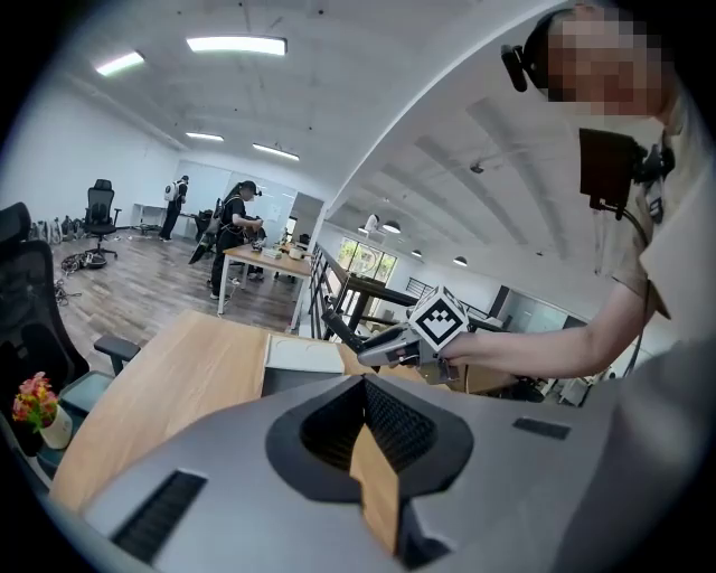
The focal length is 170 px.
Give me the range from the camera to the point at (229, 387).
Options: 1.0 m | 0.3 m | 0.6 m
0.3 m

Camera-to-point at (391, 179) range?
Options: 4.0 m | 6.9 m
4.0 m

Is the point at (487, 207) nearer to the camera than the point at (403, 185), or the other way round?
Options: the point at (403, 185) | the point at (487, 207)
the point at (487, 207)

How far back from the lens is the point at (463, 200)?
Options: 7.3 m | 3.6 m
3.6 m

What distance is the point at (442, 212) from the camera at?
Options: 4.6 m | 2.2 m
4.6 m

Estimate the camera's range to the point at (397, 134).
Options: 0.6 m | 1.0 m
1.0 m

